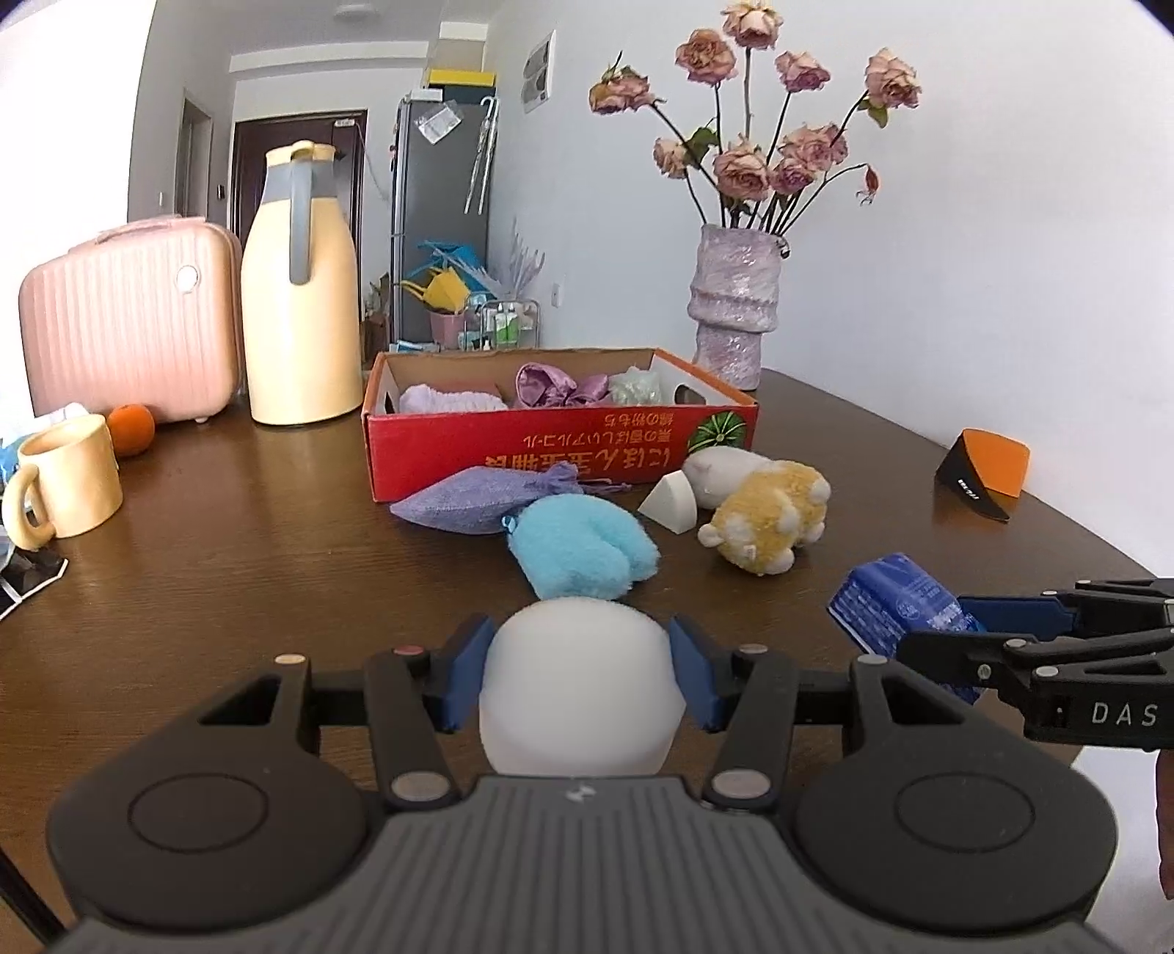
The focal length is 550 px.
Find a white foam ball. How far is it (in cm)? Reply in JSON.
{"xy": [582, 682], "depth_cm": 12.0}
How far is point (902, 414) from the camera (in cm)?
72.4
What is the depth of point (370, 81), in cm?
337.7
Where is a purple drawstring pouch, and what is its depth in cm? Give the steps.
Location: (477, 495)
Endpoints: (390, 506), (546, 497)
Span in pixels = √((546 - 390)² + (506 - 497)²) = 156 px
Real span ≈ 10.4 cm
Depth = focal length · real span / span in pixels = 550 · 10.4 / 156 = 36.7 cm
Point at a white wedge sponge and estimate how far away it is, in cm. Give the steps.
Location: (671, 502)
Endpoints: (659, 525), (691, 486)
Span in pixels = √((691 - 659)² + (525 - 486)²) = 50 px
Real span ≈ 3.7 cm
Depth = focal length · real span / span in pixels = 550 · 3.7 / 50 = 40.7 cm
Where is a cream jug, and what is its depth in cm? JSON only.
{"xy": [297, 294], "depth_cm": 48.7}
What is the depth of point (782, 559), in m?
0.34
